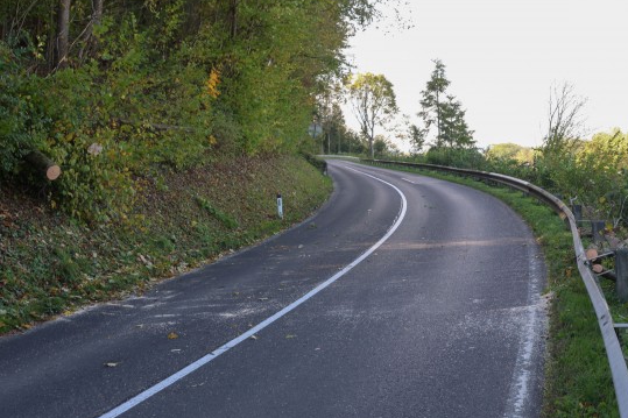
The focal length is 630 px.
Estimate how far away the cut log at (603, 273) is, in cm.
785.5
